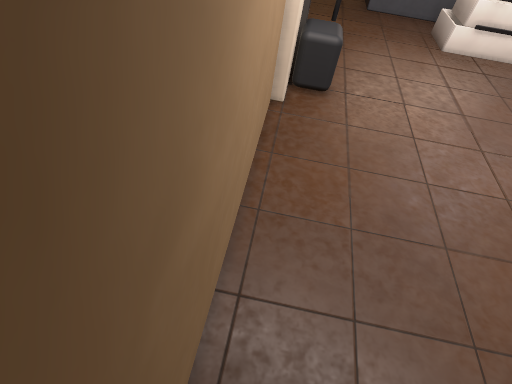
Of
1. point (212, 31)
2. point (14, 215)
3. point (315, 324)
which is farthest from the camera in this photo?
point (315, 324)

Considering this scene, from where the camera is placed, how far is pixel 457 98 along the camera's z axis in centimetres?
220.0

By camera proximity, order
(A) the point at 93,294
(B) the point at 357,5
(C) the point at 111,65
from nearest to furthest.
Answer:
(C) the point at 111,65, (A) the point at 93,294, (B) the point at 357,5

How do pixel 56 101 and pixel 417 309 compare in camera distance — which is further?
pixel 417 309

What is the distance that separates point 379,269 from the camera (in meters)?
1.164

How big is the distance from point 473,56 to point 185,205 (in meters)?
3.301

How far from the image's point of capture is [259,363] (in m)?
0.902

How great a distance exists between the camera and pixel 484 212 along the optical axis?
1435 mm

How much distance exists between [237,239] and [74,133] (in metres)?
1.031

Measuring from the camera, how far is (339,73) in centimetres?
227.0

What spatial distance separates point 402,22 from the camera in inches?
128.72

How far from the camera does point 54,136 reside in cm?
16.3

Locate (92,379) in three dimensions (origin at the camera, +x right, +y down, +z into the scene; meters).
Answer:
(-0.136, 0.156, 0.266)

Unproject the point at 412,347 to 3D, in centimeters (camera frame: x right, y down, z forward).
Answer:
(48.1, 47.8, 98.0)

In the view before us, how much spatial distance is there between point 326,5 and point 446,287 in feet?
10.615

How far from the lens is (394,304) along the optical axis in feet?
3.523

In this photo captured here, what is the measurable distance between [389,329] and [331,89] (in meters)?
1.547

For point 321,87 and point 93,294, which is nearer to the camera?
point 93,294

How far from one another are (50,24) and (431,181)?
1.689 m

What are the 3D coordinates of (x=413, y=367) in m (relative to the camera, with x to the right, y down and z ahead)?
(0.464, 0.517, 0.940)

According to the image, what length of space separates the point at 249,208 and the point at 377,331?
0.626 m

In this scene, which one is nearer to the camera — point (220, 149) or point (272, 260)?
point (220, 149)

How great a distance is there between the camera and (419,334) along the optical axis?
101.1cm
